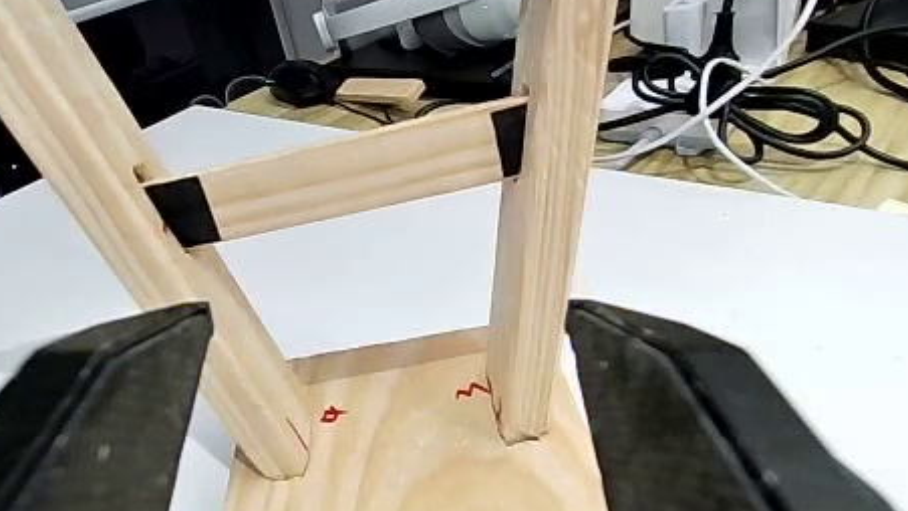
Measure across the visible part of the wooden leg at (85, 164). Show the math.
True size ≈ 2.9 cm
Endpoints: (55, 185), (137, 130)
Size in the image = √((137 - 55)² + (185 - 130)²) = 99 px
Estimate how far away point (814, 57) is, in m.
0.462
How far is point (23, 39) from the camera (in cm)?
14.6
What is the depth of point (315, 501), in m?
0.226
